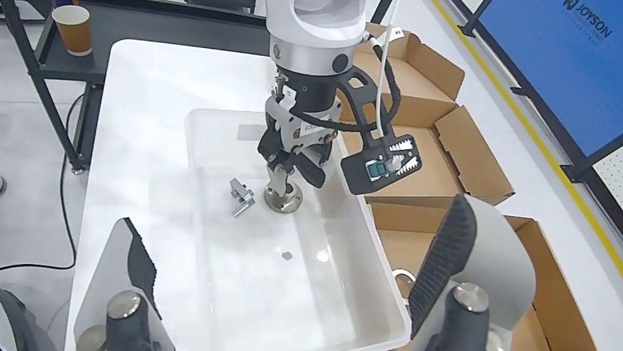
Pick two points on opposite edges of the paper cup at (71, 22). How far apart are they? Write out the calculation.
Real span ≈ 10.9 cm
Edge pixels: (70, 5), (74, 55)
Apparent span = √((74 - 70)² + (55 - 5)²) = 50 px
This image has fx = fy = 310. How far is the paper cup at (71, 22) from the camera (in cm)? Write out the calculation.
Depth = focal length × real span / apparent span = 310 × 10.9 / 50 = 67.6 cm
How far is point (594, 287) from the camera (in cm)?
131.3
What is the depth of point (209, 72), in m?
0.527
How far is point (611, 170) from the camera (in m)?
1.665
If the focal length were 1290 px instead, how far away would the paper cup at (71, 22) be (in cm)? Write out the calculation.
Depth = focal length × real span / apparent span = 1290 × 10.9 / 50 = 281.2 cm
